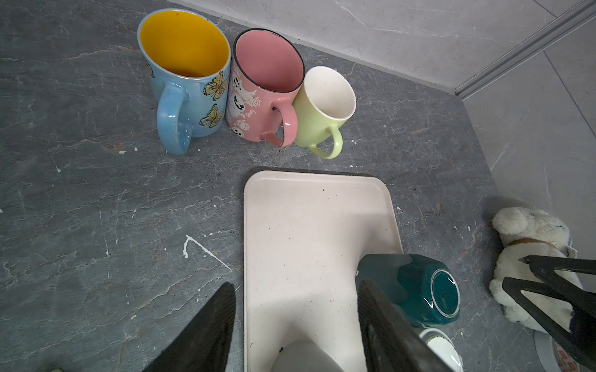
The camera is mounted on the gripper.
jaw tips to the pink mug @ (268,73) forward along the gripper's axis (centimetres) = 26.7
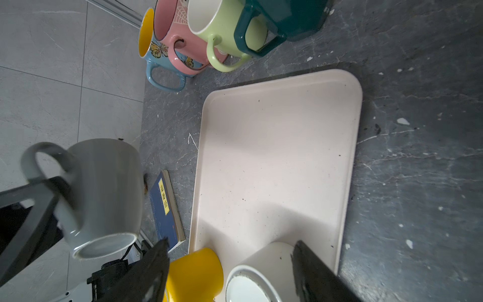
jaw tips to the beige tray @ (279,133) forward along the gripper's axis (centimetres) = 16.8
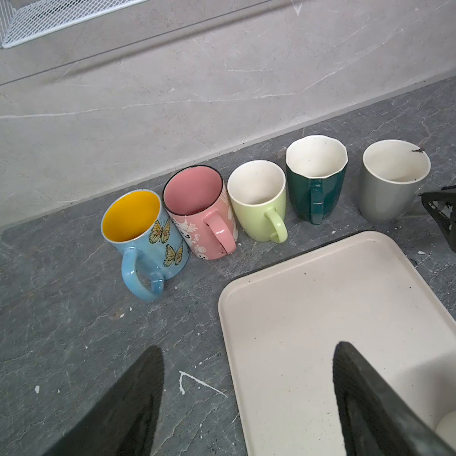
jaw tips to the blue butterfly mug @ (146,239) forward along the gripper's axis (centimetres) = 21.6
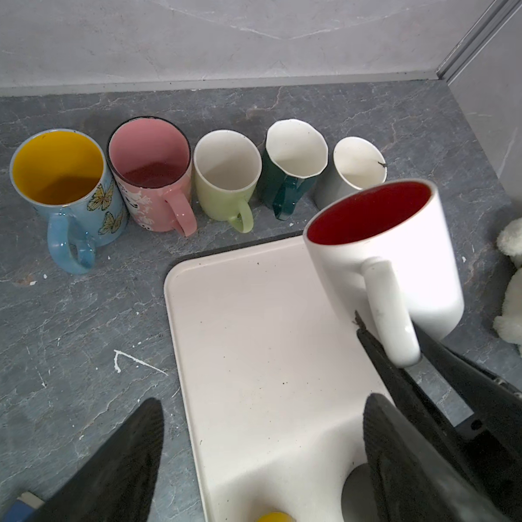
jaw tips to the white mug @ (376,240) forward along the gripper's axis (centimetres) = 5.8
